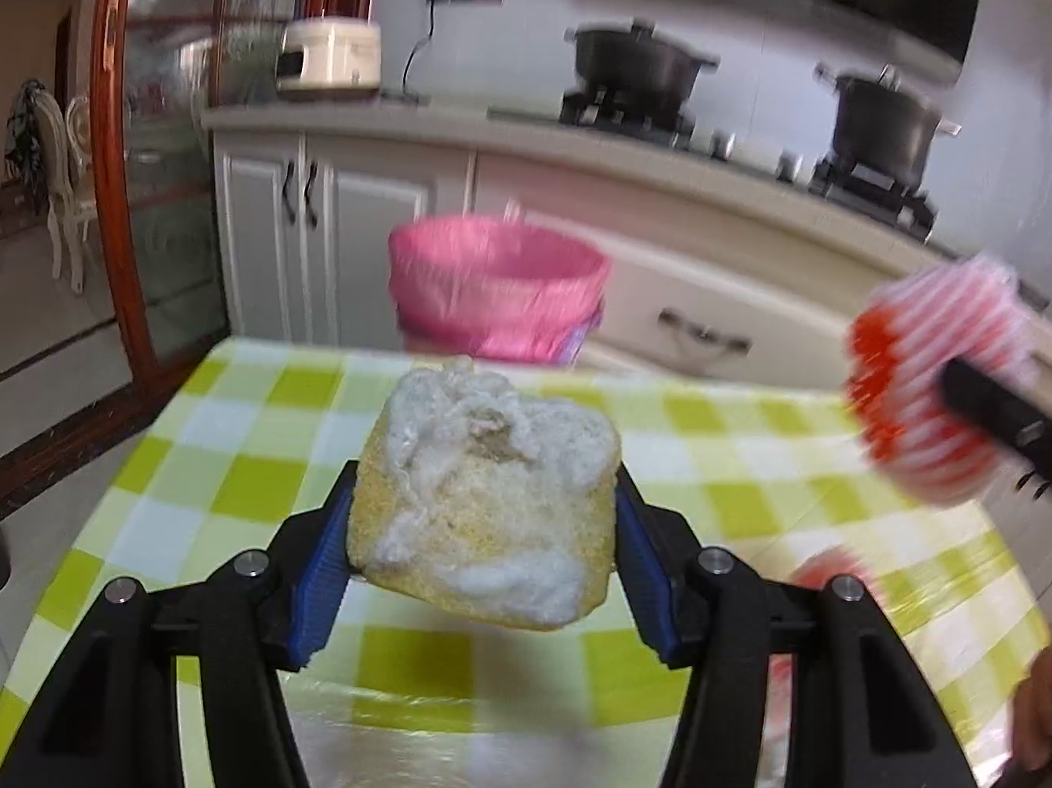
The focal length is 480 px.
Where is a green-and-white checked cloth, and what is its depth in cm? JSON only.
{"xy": [437, 728], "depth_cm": 16.7}
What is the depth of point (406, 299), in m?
0.477
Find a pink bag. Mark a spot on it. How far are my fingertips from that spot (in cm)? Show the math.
Where the fingertips would meet: at (484, 477), depth ≈ 13.1 cm
Pink bag: at (493, 289), depth ≈ 42.5 cm
Ahead = object depth - fingertip depth = 42.5 - 13.1 = 29.4 cm
Right of the fingertips ≈ 0.7 cm
Down from the fingertips ≈ -9.2 cm
Distance = √(ahead² + right² + down²) = √(29.4² + 0.7² + (-9.2)²) = 30.8 cm
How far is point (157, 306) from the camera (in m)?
1.141
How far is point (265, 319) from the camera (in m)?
1.110
